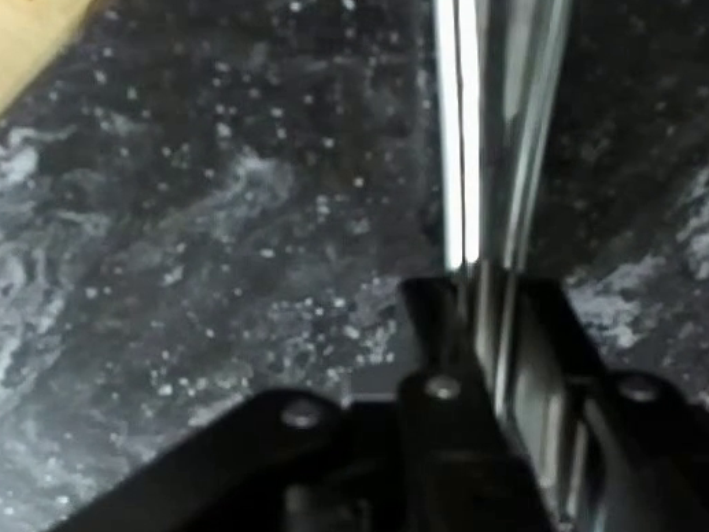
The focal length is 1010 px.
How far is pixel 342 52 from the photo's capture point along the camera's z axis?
0.160 metres

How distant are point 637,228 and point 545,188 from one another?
19mm

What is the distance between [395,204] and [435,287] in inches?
0.74

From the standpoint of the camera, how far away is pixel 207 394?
0.607ft

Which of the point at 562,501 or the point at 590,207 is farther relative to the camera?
the point at 590,207

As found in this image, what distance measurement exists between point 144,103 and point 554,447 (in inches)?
3.24

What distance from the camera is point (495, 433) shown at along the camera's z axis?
0.118 meters

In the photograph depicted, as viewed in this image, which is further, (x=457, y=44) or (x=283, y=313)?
(x=283, y=313)

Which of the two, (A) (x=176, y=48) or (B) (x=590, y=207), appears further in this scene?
(B) (x=590, y=207)

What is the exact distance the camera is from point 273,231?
172 millimetres

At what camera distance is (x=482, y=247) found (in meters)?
0.171

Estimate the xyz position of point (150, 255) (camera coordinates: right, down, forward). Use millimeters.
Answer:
(-35, -2, 171)

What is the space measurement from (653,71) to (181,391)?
9.9 cm

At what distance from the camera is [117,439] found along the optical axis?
0.187m

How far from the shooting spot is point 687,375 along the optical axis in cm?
19.7

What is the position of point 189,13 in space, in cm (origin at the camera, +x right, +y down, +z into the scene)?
(-2.6, -3.9, 15.4)

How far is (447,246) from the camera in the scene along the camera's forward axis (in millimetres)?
175
